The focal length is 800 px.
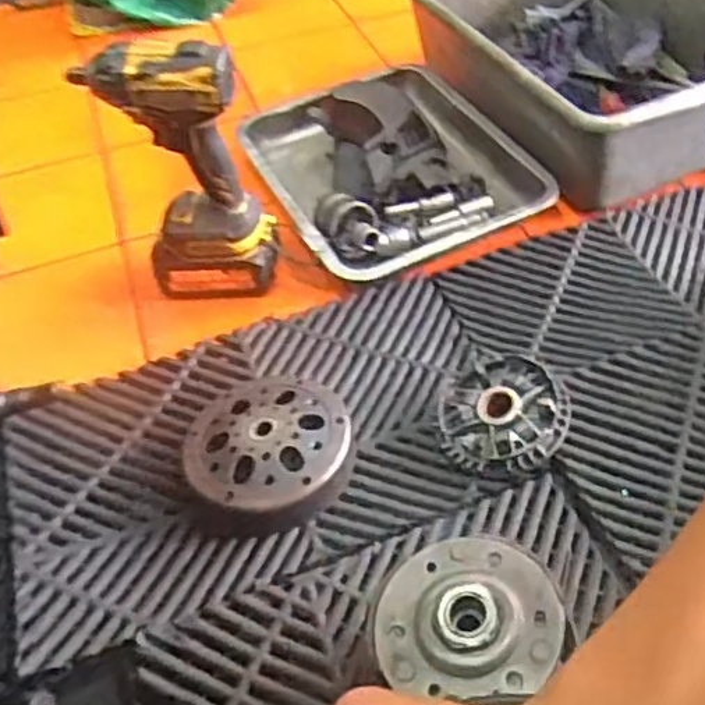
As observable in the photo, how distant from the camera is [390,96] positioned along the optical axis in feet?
2.963

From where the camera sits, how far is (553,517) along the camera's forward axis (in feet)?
2.015

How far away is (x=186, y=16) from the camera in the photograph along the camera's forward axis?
1.158m

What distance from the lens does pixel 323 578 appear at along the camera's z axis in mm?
602

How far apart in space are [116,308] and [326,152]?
299mm

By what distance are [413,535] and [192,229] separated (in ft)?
1.139

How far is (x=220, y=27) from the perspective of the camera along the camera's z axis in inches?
46.52

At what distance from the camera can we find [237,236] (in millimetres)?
767

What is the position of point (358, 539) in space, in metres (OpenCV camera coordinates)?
(0.007, 0.138, 0.623)

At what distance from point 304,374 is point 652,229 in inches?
15.17

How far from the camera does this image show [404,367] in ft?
2.402

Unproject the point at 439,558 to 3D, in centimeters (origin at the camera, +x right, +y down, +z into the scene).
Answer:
(5.7, 12.9, 52.4)

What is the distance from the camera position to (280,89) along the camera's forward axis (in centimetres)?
125.0

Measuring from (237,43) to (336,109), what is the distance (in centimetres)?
38.0

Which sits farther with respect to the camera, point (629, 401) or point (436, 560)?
point (629, 401)

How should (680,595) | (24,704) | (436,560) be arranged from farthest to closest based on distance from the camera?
(24,704), (436,560), (680,595)

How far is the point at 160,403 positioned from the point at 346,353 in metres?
0.163

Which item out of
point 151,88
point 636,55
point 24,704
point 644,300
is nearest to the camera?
point 24,704

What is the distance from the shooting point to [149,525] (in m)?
0.650

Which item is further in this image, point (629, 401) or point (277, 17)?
point (277, 17)

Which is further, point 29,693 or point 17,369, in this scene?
point 17,369

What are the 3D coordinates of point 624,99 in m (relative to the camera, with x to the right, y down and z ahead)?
(0.319, -0.297, 0.881)

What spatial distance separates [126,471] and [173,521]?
0.066m
